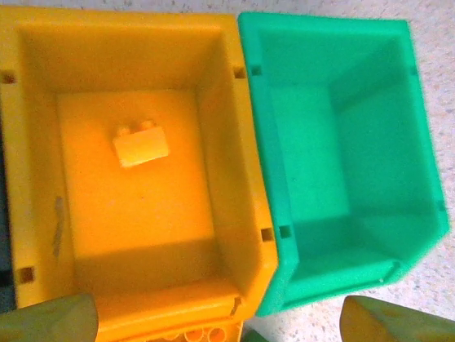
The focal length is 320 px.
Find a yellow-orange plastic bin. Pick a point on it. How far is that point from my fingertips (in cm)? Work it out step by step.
Where the fingertips would meet: at (217, 312), depth ≈ 9.3 cm
Yellow-orange plastic bin: at (165, 237), depth ≈ 22.5 cm
Forward = object depth - fingertip depth = 22.5 - 9.3 = 13.2 cm
Right of the fingertips ≈ -3.5 cm
Down from the fingertips ≈ -0.5 cm
Straight-line distance = √(forward² + right² + down²) = √(13.2² + (-3.5)² + (-0.5)²) = 13.7 cm
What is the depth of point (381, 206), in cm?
23.7
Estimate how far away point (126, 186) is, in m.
0.222
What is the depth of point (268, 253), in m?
0.165
